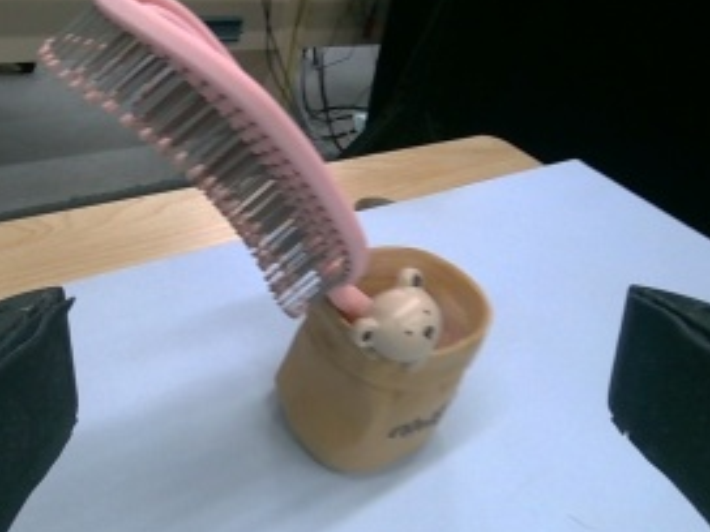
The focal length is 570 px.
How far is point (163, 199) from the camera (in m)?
0.436
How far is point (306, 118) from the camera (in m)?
1.845
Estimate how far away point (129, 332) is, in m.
0.302
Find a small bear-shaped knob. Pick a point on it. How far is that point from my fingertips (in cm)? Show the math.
Where the fingertips would meet: pixel (330, 311), depth ≈ 11.4 cm
Small bear-shaped knob: pixel (398, 322), depth ≈ 19.7 cm
Forward = object depth − fingertip depth = 19.7 − 11.4 = 8.3 cm
Right of the fingertips ≈ 3.1 cm
Down from the fingertips ≈ 0.9 cm
Total distance = √(forward² + right² + down²) = √(8.3² + 3.1² + 0.9²) = 8.9 cm
